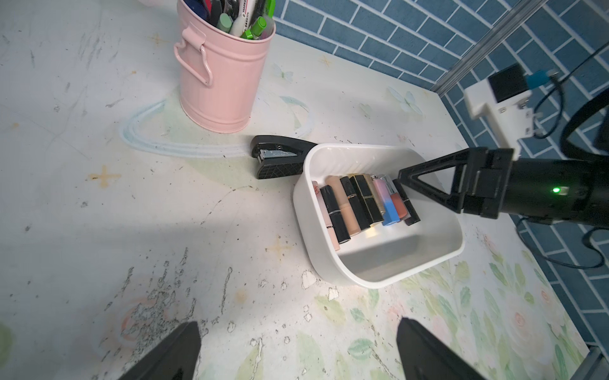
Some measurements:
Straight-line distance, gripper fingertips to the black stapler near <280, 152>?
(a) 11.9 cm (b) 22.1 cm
b
